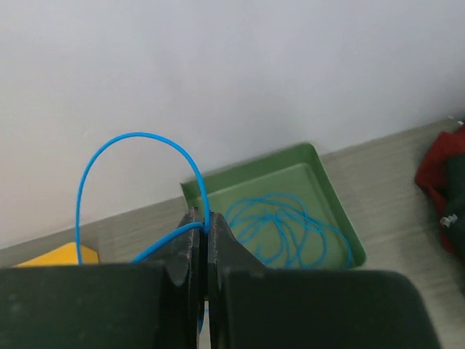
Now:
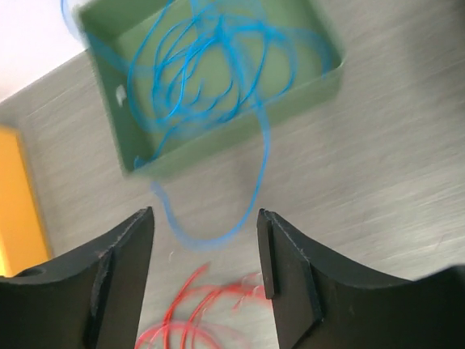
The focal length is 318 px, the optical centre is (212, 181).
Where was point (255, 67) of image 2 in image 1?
[298, 242]
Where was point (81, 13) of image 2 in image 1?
[181, 184]
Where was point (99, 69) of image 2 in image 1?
hidden
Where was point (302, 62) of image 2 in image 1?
[331, 246]
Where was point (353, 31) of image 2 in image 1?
[364, 231]
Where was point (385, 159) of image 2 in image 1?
hidden
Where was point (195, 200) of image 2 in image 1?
hidden
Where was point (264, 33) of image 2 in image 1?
[306, 220]
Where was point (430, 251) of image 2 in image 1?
out of view
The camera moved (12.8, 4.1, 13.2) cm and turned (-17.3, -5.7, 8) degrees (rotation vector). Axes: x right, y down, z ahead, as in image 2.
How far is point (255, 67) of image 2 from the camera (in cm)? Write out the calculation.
In image 1: (298, 242)
Lens distortion: small
Corrected for the turn = (298, 242) rotated by (17.3, 5.7, -8) degrees = (334, 131)
Parallax in x = 334 - 255 = 79 px
Pixels from centre = 334 - 212 = 122 px
Depth = (focal length * move right - pixels from centre * move ahead) / parallax = (318 * 12.8 - 122 * 13.2) / 79 = (4070.4 - 1610.4) / 79 = 2460 / 79 = 31.1 cm
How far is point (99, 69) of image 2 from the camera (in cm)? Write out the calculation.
In image 1: hidden, so can't triangulate
Estimated depth ≈ 29.8 cm
